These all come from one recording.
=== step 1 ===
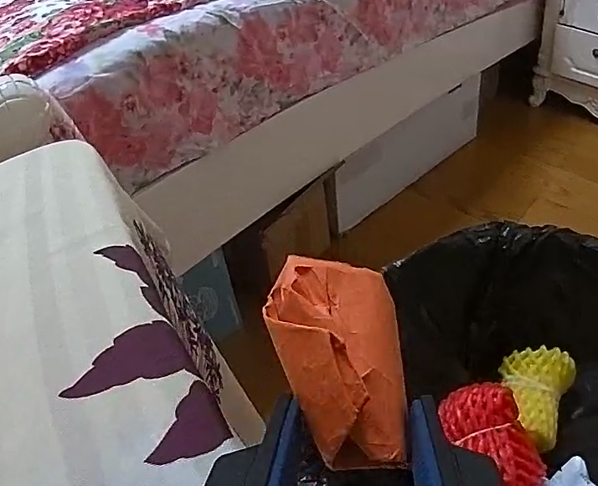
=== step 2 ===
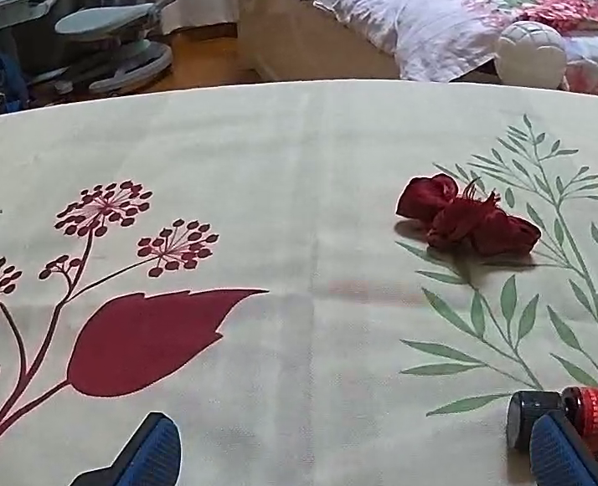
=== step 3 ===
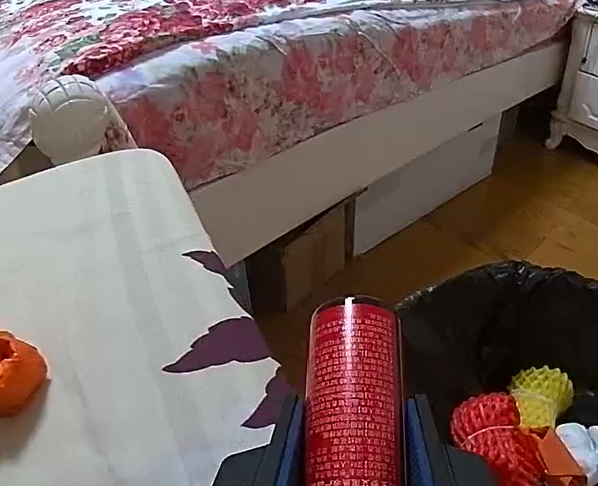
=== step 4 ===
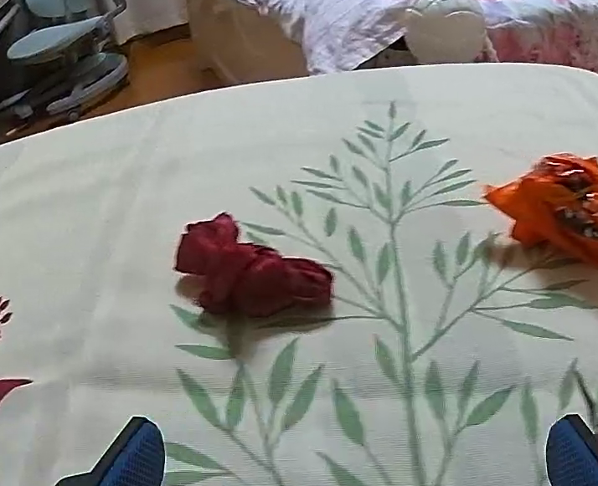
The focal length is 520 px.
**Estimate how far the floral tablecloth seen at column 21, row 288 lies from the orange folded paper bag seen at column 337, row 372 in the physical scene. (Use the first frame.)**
Close to 0.169 m.

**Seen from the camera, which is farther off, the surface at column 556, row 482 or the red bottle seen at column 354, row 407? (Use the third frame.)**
The surface at column 556, row 482 sits farther back.

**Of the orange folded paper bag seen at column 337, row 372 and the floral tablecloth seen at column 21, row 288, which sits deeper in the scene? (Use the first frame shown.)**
The floral tablecloth lies farther out.

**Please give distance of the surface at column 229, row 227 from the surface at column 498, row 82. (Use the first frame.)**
Around 1.330 m, point to point.

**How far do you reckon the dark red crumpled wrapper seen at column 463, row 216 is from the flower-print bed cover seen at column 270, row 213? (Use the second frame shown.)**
0.095 m or so.

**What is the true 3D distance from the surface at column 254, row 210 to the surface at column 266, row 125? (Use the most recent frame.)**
approx 0.087 m

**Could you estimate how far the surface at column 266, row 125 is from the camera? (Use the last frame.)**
The surface at column 266, row 125 sits about 0.306 m away.

